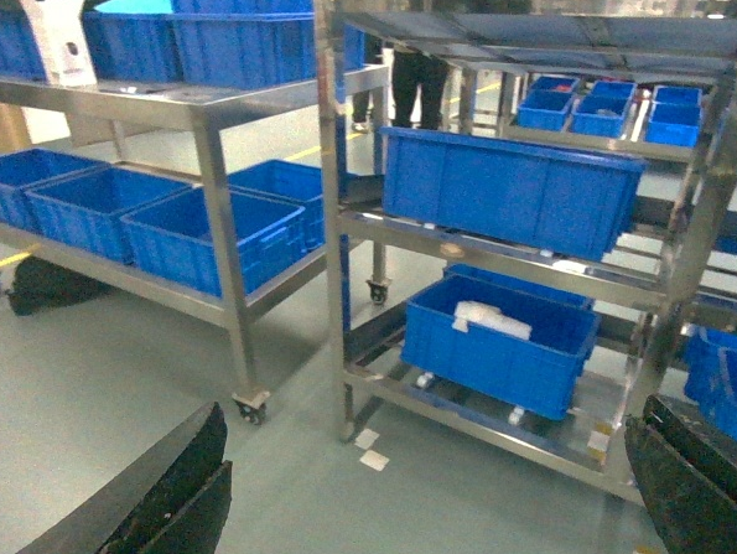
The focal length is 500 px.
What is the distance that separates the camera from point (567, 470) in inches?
39.10

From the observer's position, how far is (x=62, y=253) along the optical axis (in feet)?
5.26

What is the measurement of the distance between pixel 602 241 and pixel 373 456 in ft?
2.75

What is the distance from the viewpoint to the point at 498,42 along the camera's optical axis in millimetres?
970

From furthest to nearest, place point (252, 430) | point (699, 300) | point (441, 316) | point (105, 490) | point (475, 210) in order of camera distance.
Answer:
point (252, 430) > point (441, 316) > point (475, 210) > point (699, 300) > point (105, 490)

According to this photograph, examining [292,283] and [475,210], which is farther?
[292,283]

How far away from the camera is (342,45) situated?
93.3 centimetres

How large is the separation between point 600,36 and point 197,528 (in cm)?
90.3

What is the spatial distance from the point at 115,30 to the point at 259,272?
29.77 inches

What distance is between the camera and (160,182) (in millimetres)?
1754

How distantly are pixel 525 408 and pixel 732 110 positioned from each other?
712 millimetres

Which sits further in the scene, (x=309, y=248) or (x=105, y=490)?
(x=309, y=248)

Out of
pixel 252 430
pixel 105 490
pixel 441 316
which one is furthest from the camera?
pixel 252 430

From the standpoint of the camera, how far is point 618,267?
33.52 inches

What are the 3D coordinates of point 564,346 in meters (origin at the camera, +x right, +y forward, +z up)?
(0.526, 1.320, -0.187)

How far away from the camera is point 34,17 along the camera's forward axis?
4.338 feet

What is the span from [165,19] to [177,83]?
5.99 inches

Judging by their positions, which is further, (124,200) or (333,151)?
(124,200)

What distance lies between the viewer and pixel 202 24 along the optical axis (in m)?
1.29

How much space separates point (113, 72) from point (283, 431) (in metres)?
1.13

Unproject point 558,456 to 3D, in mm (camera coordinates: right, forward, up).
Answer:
(387, 994, -368)

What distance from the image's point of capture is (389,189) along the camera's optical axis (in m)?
1.03

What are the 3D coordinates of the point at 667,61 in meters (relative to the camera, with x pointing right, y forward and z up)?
(0.545, 0.903, 0.395)
